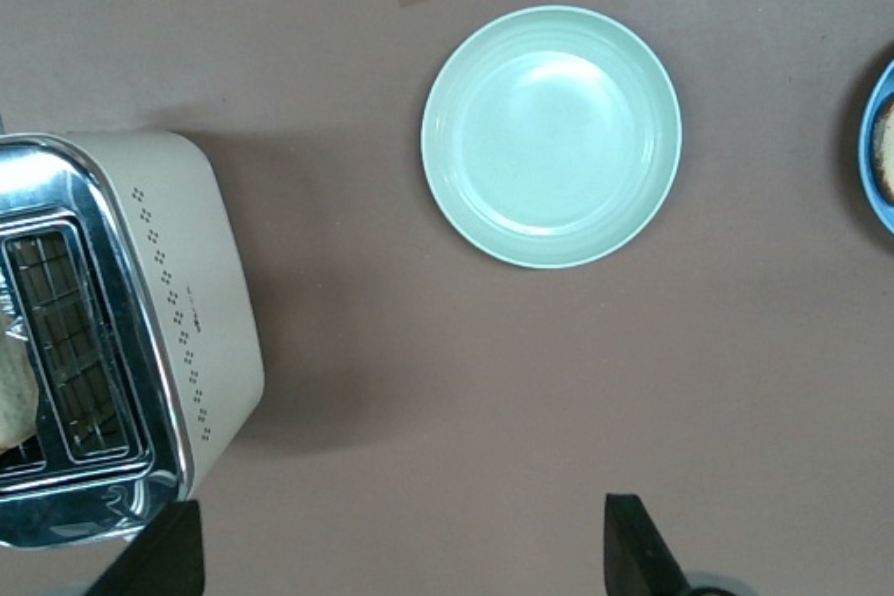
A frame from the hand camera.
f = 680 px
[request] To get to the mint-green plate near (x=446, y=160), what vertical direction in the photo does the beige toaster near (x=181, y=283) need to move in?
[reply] up
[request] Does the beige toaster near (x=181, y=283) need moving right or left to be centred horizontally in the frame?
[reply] right
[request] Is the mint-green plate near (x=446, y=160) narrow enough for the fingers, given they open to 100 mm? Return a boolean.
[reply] False
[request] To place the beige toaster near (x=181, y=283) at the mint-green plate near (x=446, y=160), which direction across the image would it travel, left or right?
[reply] right
